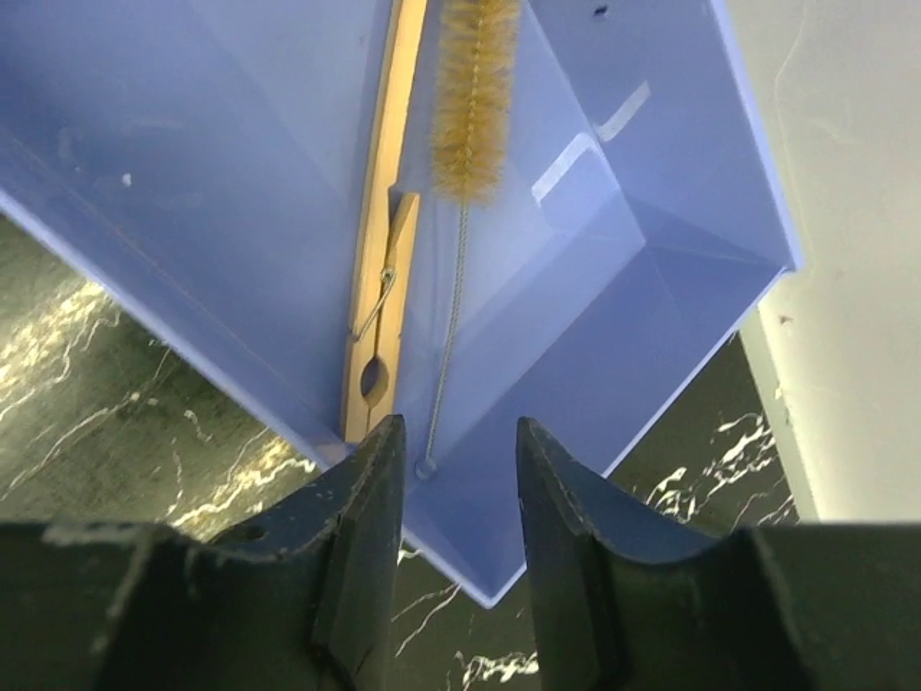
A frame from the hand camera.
fingertip advance needed to reach the brush located at (478,42) (meters): 0.109
sideways alignment to the brush located at (478,42) (meters; positive means left): -0.006
